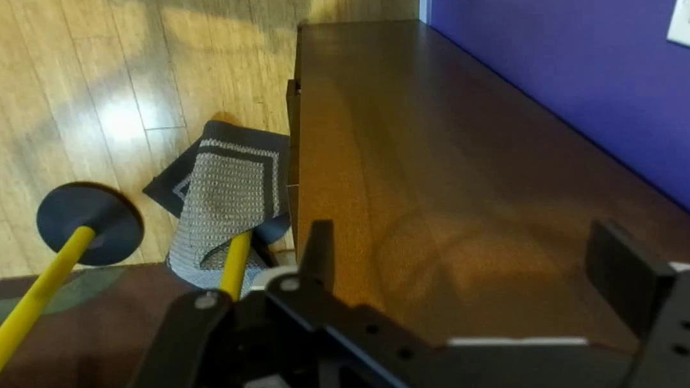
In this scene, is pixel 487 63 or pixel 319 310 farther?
pixel 487 63

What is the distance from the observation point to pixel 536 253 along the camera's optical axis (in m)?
0.436

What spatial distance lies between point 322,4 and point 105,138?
88.9cm

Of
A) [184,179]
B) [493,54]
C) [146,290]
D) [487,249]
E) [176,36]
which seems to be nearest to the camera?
[487,249]

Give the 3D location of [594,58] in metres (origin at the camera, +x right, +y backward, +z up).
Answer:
(0.349, -0.636, 0.190)

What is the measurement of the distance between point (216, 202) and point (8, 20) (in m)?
0.819

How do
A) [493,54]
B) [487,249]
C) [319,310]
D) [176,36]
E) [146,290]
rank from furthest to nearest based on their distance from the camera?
[146,290] > [176,36] > [493,54] > [487,249] > [319,310]

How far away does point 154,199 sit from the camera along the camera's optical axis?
1.812 m

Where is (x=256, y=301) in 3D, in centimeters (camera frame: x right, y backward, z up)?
(-2.2, -11.8, -2.7)

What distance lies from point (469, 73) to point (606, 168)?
0.462 metres

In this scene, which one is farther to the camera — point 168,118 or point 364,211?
point 168,118

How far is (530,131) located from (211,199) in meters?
1.221

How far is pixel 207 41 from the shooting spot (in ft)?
5.053

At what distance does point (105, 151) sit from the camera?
1.720m

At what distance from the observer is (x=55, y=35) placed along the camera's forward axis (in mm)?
1512

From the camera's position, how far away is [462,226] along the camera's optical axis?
47.9 centimetres

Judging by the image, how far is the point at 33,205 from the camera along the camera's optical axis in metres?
1.814

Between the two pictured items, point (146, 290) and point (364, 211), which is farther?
point (146, 290)

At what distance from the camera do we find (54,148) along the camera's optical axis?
5.589 feet

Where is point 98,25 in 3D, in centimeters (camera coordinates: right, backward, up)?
(-76.4, -150.3, 52.6)

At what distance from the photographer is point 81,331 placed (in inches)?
87.09

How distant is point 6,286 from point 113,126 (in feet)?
2.861

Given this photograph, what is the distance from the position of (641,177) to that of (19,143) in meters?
1.864
